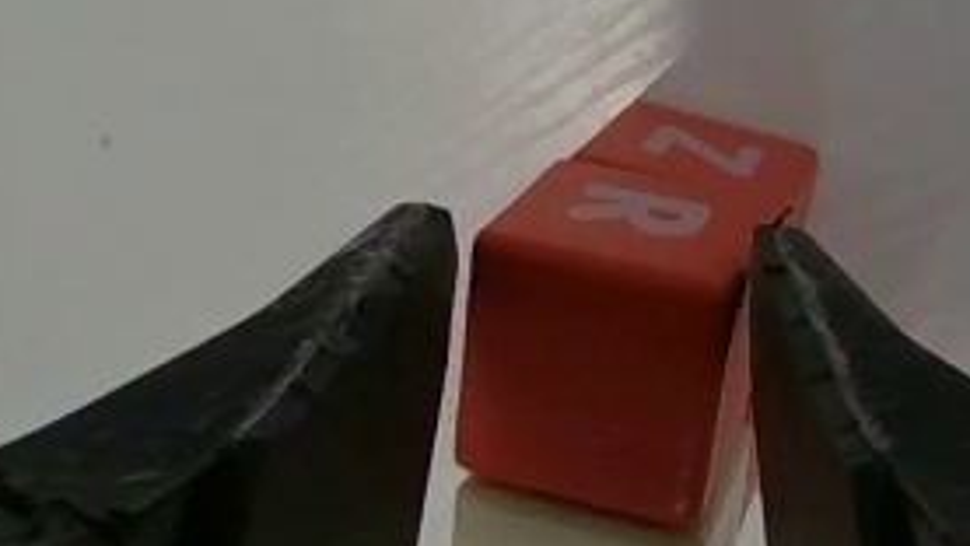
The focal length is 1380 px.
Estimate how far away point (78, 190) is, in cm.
23.5
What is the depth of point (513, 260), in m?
0.147
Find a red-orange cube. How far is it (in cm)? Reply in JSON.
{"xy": [604, 278], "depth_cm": 14.5}
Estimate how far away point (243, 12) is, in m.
0.218
